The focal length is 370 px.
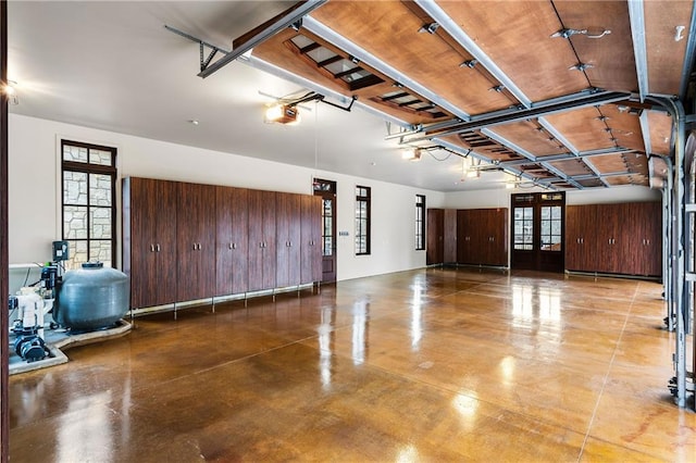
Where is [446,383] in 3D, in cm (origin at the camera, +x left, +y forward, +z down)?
(-91, 338, 140)

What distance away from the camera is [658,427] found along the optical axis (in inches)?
105

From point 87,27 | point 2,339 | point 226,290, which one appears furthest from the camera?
point 226,290

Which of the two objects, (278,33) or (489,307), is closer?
(278,33)

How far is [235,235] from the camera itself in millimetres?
6688

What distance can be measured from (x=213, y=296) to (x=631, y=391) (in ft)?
18.9

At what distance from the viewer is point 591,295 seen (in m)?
7.82

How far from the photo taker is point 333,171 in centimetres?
927

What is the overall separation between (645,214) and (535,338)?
771cm

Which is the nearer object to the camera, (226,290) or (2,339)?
(2,339)

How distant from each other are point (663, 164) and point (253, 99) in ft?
21.1

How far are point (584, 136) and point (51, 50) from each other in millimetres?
5655

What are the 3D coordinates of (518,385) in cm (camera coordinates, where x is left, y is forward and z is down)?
(-155, 335, 140)

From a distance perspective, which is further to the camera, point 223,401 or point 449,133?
point 449,133

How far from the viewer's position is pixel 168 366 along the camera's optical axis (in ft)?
12.4

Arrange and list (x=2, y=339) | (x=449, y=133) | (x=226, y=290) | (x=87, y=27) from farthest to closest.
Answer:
(x=226, y=290), (x=449, y=133), (x=87, y=27), (x=2, y=339)

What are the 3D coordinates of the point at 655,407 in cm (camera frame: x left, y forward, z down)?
(-249, 297, 142)

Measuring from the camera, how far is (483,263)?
12.9 meters

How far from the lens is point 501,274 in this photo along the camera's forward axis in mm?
11391

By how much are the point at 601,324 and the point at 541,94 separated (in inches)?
159

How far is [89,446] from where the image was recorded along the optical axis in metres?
2.40

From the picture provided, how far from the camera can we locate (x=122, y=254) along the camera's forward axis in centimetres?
569

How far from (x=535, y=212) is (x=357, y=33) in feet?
39.3
